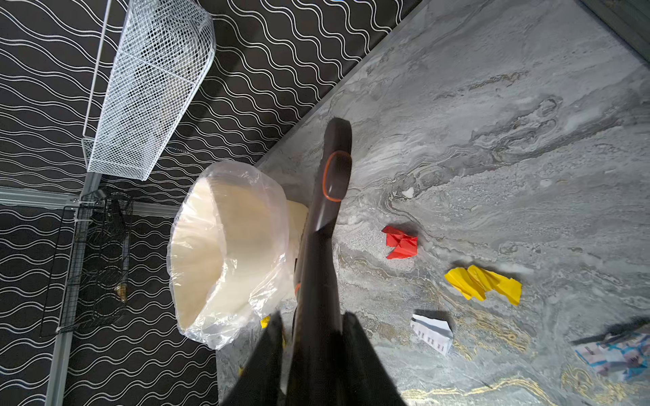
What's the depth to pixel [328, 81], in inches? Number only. 24
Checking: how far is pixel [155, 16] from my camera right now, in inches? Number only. 14
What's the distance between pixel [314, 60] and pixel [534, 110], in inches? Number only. 17
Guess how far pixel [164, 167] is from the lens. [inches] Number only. 30
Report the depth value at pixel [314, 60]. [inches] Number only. 21
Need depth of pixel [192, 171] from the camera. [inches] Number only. 32
